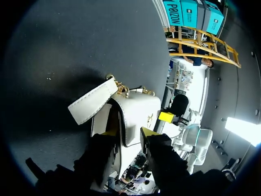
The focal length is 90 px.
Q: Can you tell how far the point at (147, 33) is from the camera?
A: 8 inches.
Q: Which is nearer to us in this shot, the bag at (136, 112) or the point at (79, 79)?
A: The point at (79, 79).
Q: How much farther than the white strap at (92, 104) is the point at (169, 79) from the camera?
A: 175 inches.
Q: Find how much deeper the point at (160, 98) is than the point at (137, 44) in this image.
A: 16 inches.
